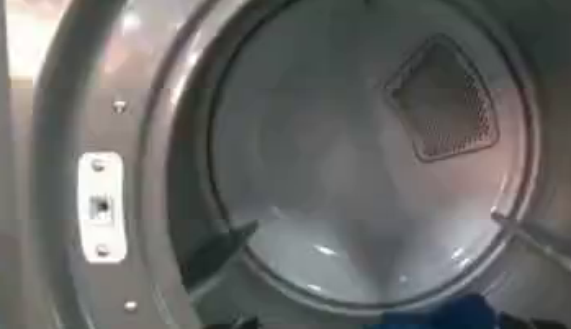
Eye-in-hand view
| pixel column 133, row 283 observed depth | 63mm |
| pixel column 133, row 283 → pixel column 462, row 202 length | 109mm |
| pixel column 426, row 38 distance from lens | 143mm |
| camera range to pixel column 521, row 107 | 140mm |
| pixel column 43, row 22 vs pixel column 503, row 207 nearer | pixel column 43, row 22 |
